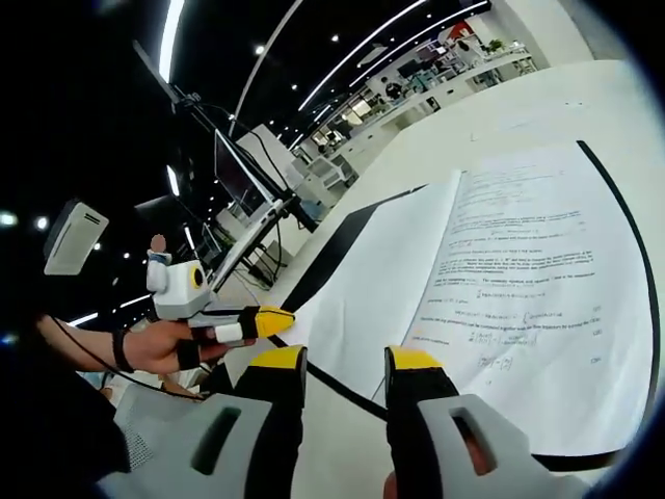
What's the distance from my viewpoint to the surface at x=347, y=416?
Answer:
140 millimetres
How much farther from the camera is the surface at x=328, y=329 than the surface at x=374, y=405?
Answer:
104 millimetres
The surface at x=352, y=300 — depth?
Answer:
245 millimetres
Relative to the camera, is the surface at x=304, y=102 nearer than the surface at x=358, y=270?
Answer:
nope
